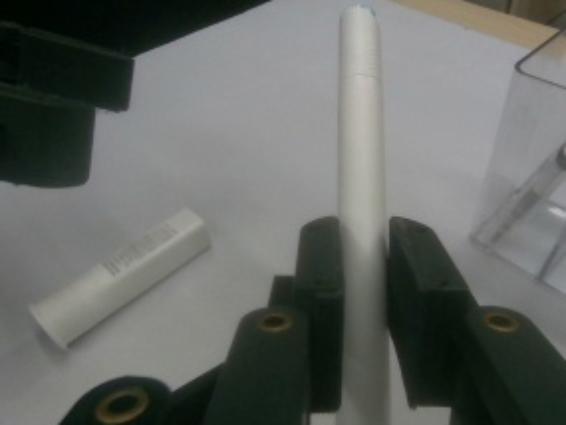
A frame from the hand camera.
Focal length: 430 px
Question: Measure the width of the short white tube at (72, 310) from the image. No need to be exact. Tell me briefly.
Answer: I'd say 23 millimetres.

